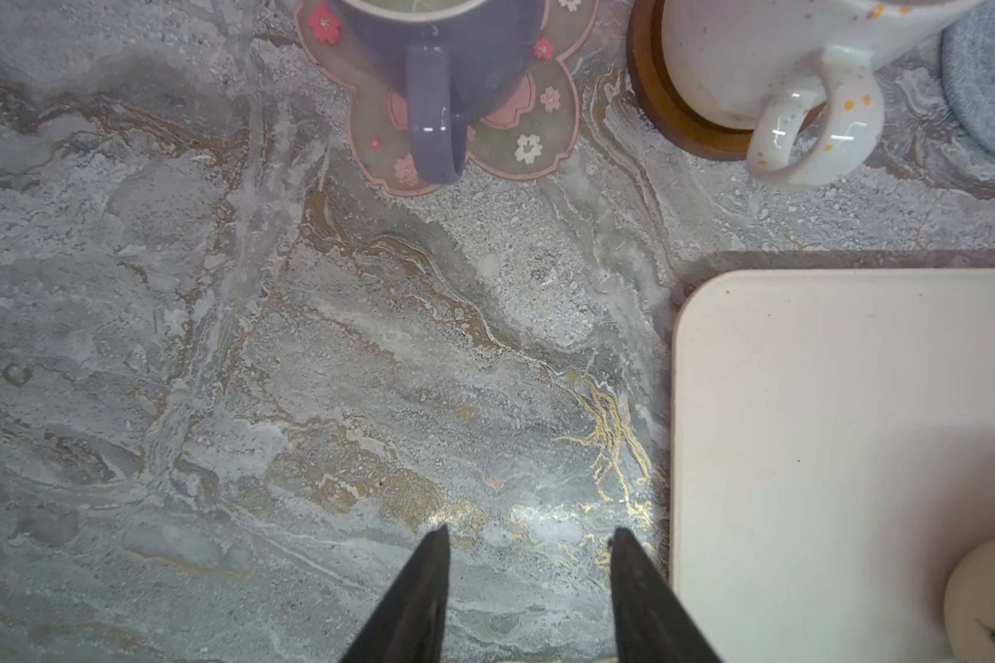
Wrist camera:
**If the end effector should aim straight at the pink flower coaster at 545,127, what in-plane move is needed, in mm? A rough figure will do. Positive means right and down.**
[+11, -78]

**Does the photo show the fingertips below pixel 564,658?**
no

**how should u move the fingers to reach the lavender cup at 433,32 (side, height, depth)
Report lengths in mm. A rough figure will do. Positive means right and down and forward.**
[-29, -107, +91]

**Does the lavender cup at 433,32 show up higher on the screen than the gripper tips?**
yes

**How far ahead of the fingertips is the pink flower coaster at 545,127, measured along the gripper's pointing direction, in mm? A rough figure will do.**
169

